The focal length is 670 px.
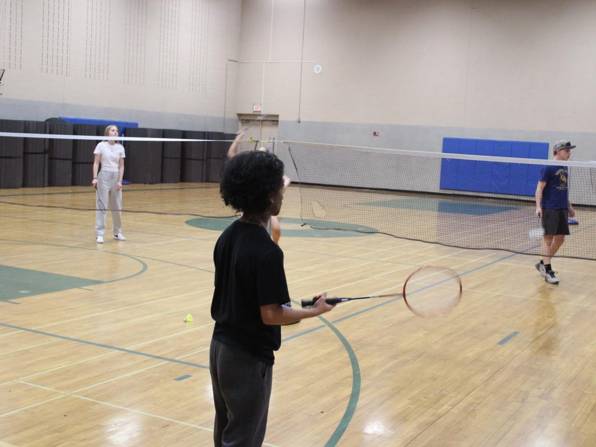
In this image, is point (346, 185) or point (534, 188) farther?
point (346, 185)

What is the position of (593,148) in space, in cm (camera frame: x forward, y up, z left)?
(2342, 262, -1031)

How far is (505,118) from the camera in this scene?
2459 cm

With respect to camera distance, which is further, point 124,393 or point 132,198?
point 132,198

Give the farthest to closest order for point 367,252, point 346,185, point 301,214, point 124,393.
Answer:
point 346,185 > point 301,214 > point 367,252 > point 124,393

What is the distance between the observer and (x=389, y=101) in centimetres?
2668

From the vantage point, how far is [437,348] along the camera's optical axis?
657cm

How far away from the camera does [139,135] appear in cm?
2361

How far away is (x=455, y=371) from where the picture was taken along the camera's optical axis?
5906 millimetres

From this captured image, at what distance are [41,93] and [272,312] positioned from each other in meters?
20.7

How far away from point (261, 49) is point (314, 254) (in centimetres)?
1890

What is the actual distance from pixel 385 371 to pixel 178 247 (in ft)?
21.6

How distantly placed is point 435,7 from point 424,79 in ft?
8.85

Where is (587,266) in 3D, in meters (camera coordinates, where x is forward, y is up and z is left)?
(12.05, -0.77, -5.20)

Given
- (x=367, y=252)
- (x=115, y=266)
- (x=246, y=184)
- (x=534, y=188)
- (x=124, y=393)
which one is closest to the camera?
(x=246, y=184)

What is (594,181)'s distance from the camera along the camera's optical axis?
23.2 metres

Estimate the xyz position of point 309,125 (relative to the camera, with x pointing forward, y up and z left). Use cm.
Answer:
(2834, 413, -47)

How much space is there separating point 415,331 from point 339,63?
21645 millimetres

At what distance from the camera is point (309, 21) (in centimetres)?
2770

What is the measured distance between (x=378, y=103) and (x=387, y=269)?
17191 millimetres

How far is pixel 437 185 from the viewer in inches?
1020

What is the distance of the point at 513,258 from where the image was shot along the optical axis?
12.4m
